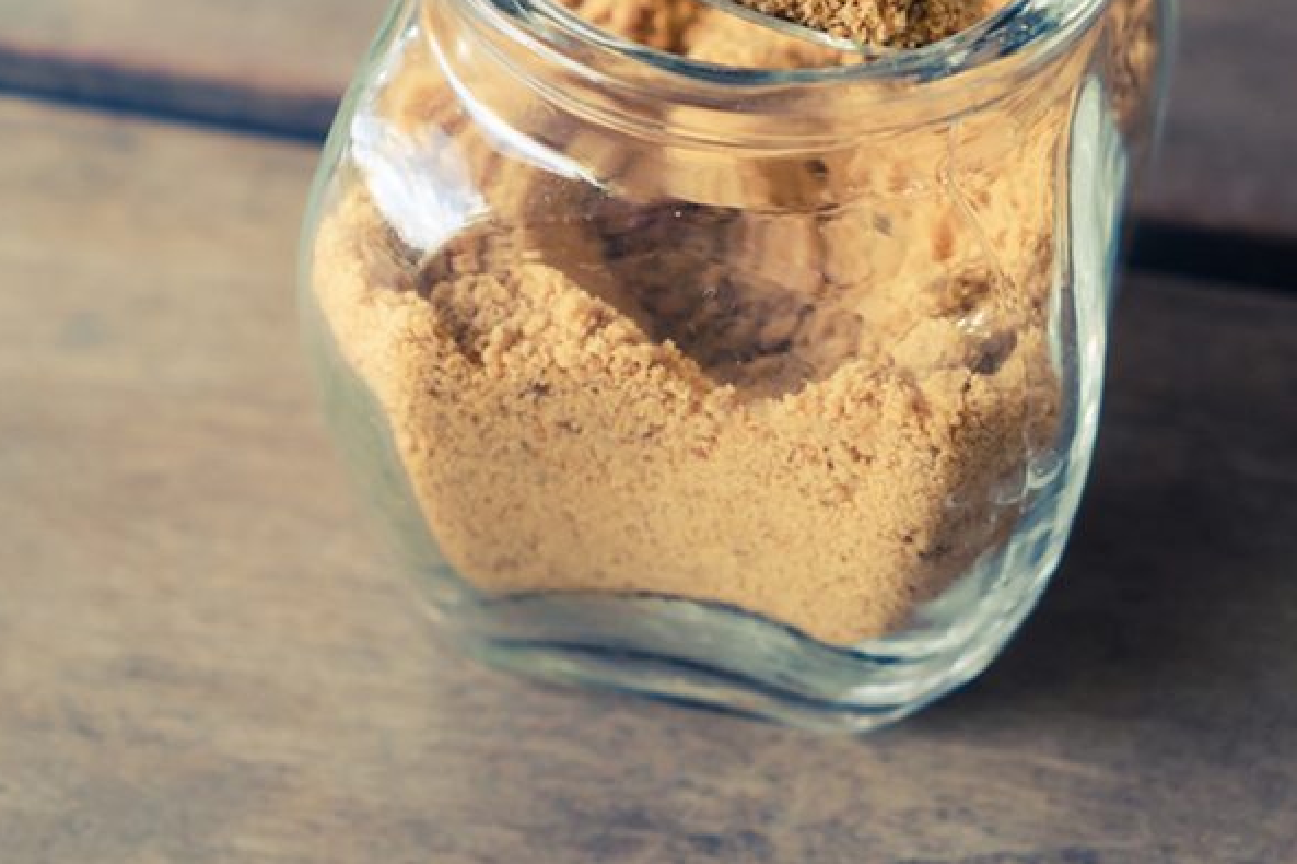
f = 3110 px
How wide should I open the fingers to get around the brown sugar at column 694, row 386?
A: 1.4 in
B: 5.2 in
C: 2.7 in
Answer: C
Estimate the physical length of the jar base from the picture.
A: 2.2 in
B: 1.2 in
Answer: A
From this vantage point, how far off is the clear glass jar at column 740, row 232?
A: 24.8 in
B: 16.4 in
C: 37.5 in
D: 10.8 in
Answer: D
